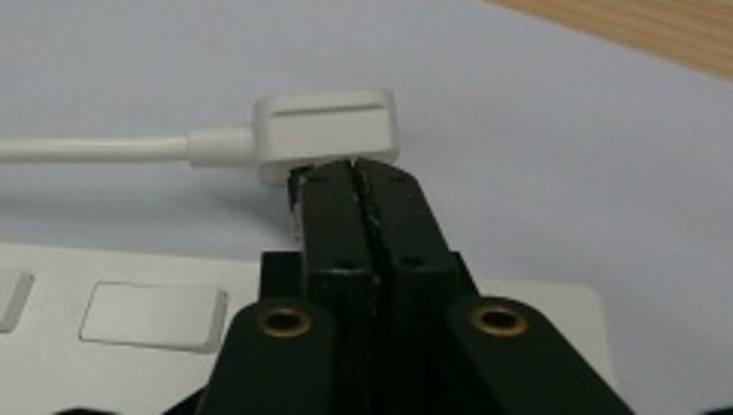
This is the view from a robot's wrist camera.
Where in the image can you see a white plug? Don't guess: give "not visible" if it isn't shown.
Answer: (x=328, y=128)
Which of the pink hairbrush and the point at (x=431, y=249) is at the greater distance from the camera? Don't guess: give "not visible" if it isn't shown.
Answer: not visible
